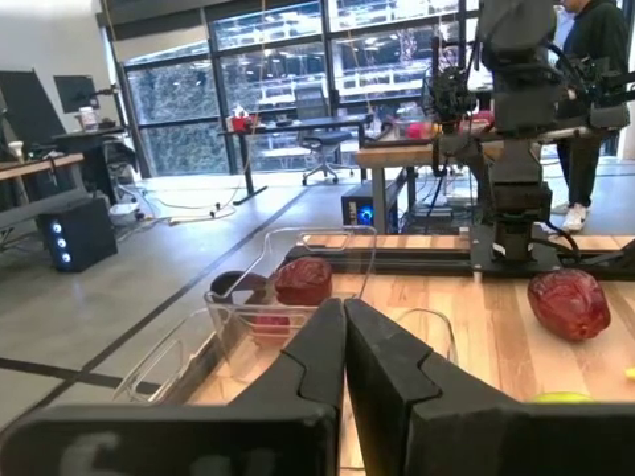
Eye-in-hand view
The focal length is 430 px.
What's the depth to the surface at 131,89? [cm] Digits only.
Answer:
529.7
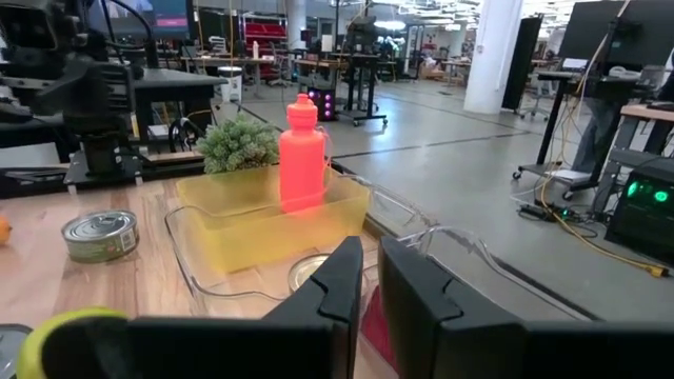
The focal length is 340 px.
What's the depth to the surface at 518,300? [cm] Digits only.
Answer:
169.7
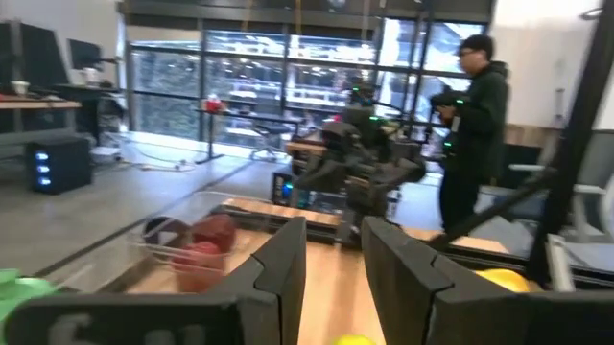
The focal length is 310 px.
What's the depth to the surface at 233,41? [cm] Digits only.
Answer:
476.4
